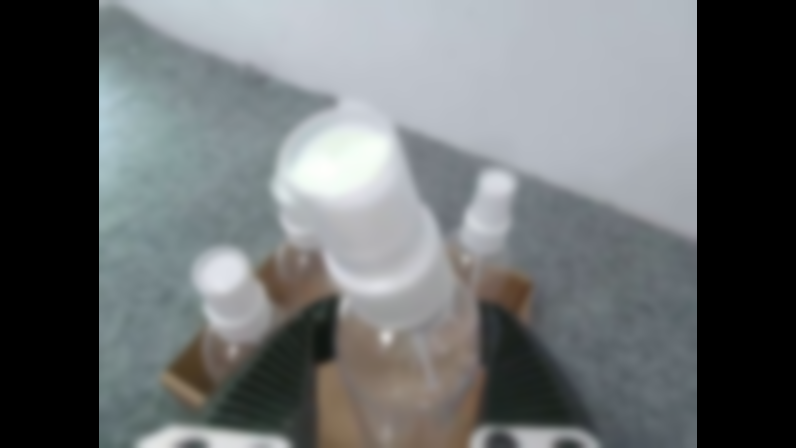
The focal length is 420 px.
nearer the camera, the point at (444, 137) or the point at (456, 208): The point at (456, 208).
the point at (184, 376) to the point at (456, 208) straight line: 24.9 centimeters.
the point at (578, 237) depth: 37.7 centimeters.
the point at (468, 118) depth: 42.2 centimeters.
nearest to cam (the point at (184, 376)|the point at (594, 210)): The point at (184, 376).
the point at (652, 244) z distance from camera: 38.0 centimeters.
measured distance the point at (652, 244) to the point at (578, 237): 6.7 centimeters.
